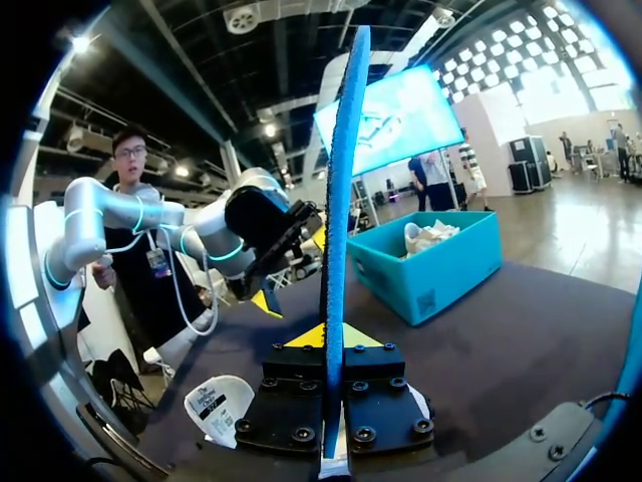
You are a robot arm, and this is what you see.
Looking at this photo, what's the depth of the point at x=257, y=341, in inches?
The distance between the lens and the point at x=257, y=341 is 19.9 in.

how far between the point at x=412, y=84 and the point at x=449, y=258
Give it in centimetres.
As the crow flies, the point at x=412, y=84 to the point at x=449, y=258 is 138.9 cm.

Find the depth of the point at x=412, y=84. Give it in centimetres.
The z-distance from the camera to the point at x=412, y=84 is 107.6 cm.

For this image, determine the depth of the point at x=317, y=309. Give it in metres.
Along the camera's viewing axis, the point at x=317, y=309 is 0.595 m out.

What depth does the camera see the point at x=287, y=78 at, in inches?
The estimated depth of the point at x=287, y=78 from the camera is 150.4 in.

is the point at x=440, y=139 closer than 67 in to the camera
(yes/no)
yes

